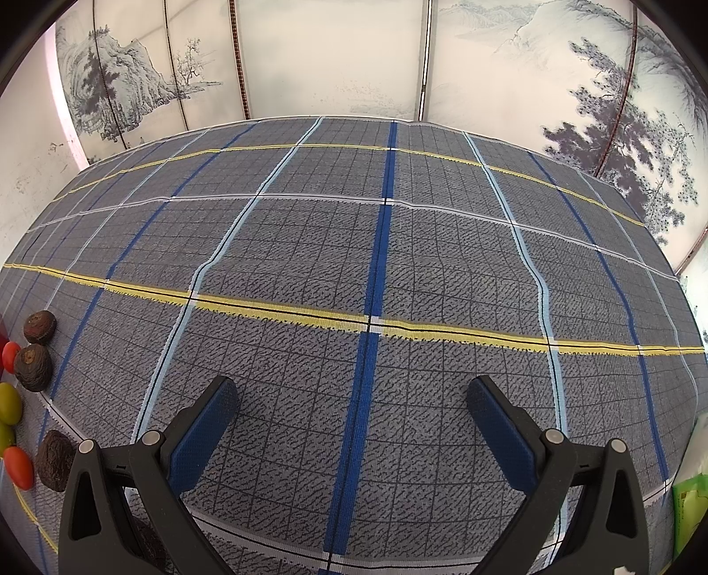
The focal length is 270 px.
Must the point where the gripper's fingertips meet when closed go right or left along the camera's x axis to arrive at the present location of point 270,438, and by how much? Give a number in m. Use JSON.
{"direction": "left", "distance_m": 0.036}

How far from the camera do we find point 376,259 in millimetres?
158

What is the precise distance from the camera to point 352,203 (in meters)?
0.193

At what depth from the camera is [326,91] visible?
556mm

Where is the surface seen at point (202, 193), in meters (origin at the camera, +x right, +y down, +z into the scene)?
(-0.141, -0.101, 0.214)

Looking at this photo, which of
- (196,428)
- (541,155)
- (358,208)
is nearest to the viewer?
(196,428)

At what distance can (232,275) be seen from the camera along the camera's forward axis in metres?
0.152

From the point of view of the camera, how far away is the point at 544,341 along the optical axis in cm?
12.4

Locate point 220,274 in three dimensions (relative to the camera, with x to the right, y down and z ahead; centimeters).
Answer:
(-8.1, -1.6, 15.2)

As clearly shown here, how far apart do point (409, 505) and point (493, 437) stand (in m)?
0.042

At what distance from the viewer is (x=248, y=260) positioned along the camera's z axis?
0.523 ft

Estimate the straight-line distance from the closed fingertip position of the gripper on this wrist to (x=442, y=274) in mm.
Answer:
76

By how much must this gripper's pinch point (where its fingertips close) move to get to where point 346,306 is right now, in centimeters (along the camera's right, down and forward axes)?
(-0.4, -3.4, 1.0)

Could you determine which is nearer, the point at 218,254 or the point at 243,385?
the point at 243,385

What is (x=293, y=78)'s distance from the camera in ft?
1.730

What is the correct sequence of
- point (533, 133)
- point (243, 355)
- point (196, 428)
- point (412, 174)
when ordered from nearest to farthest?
point (196, 428)
point (243, 355)
point (412, 174)
point (533, 133)

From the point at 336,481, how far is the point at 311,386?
43 millimetres

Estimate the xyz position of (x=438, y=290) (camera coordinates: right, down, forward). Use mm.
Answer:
(47, -6, 145)

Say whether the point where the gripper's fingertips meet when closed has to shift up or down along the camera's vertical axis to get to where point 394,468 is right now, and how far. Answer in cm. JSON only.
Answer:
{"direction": "down", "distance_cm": 3.0}

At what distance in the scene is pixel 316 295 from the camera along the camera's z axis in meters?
0.143

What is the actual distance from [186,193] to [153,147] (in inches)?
12.48

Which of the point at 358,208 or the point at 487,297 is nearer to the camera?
the point at 487,297

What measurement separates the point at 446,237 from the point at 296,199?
4.52 inches

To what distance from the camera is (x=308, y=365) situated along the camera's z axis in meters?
0.120

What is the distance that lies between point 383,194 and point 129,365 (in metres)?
0.212

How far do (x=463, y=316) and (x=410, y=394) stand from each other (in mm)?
52

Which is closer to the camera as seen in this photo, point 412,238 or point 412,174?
point 412,238
